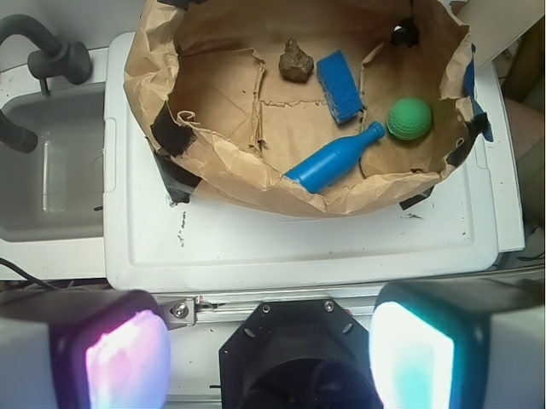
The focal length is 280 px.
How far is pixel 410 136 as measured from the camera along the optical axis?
0.26 meters

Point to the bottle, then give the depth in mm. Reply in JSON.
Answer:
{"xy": [333, 159], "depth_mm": 258}

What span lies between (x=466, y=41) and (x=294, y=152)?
16.5cm

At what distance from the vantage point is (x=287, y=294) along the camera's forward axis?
0.931 feet

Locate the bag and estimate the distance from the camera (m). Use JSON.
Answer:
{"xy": [256, 183], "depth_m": 0.167}

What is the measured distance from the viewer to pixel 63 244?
0.32 m

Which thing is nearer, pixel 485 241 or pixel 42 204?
pixel 485 241

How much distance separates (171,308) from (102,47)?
32.9 cm

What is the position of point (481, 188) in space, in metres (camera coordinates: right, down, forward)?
(0.239, -0.022, 0.287)

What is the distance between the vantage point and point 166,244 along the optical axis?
294mm

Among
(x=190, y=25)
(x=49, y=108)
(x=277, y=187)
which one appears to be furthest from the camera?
(x=49, y=108)

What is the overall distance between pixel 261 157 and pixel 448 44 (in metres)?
0.18

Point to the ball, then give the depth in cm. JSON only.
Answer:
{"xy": [409, 119], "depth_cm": 25.9}

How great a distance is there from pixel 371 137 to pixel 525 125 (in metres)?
0.24

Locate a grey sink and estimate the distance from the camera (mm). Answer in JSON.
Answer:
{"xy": [52, 170], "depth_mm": 379}

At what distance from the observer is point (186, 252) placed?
0.29 meters

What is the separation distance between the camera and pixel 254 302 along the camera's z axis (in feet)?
0.94

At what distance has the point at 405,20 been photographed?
25.9 cm

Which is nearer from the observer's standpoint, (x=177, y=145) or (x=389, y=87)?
(x=177, y=145)

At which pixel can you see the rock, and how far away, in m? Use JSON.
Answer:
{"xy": [296, 62], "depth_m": 0.274}

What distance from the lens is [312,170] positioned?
258mm

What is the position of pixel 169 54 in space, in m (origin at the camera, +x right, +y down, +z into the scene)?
(-0.066, -0.114, 0.202)

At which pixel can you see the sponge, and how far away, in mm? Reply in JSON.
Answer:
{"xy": [340, 86], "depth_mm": 270}
